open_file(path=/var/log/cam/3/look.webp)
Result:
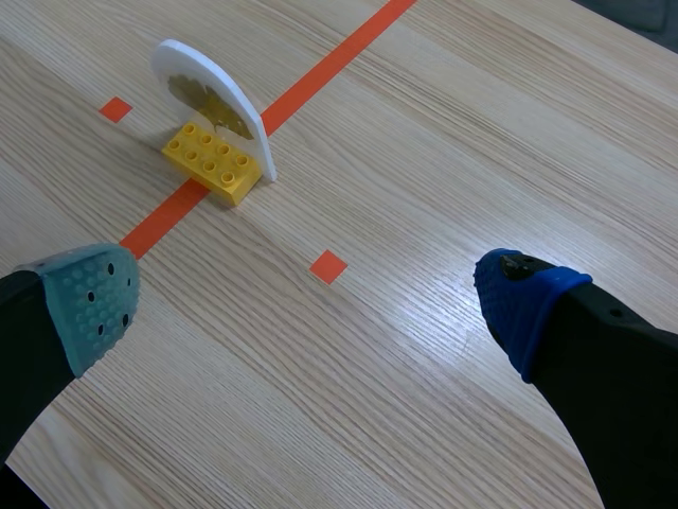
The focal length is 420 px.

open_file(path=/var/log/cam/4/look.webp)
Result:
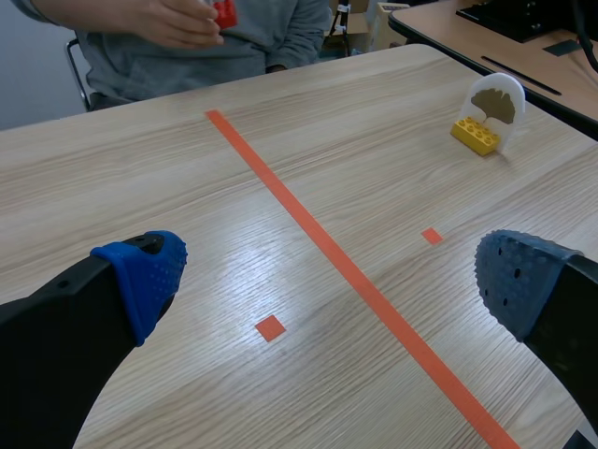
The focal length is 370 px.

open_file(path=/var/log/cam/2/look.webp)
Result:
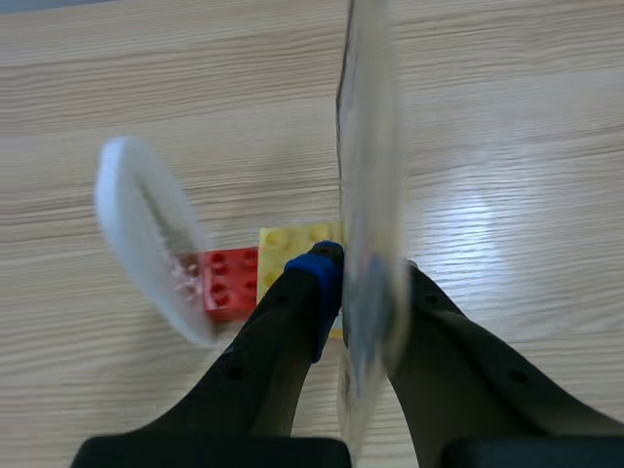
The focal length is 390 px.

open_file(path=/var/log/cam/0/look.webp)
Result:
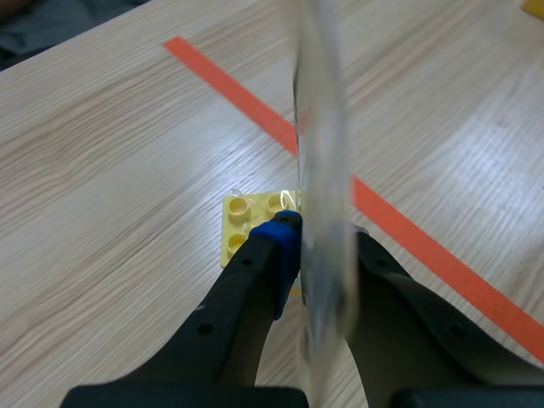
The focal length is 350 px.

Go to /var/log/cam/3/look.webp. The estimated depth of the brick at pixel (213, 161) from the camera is 29.7 centimeters.
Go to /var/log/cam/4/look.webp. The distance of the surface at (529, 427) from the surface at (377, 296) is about 16.0 centimeters.
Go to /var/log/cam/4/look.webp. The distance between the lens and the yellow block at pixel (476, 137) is 51.6 centimeters.
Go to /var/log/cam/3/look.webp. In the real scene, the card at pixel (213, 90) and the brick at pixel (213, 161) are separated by 6.1 centimeters, point to point.
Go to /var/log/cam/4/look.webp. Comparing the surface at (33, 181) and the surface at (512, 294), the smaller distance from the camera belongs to the surface at (512, 294).
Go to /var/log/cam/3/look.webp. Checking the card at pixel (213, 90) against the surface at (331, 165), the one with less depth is the card at pixel (213, 90).
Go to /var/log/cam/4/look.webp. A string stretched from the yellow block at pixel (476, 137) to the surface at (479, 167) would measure 4.8 centimeters.
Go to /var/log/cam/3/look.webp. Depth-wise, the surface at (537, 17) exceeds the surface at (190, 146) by 12.1 centimeters.
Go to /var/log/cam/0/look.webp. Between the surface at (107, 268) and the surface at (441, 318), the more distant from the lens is the surface at (107, 268).
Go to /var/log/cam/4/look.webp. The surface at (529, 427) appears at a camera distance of 29.5 centimeters.
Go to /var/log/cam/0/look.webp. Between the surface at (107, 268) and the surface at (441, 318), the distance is 20.0 centimeters.
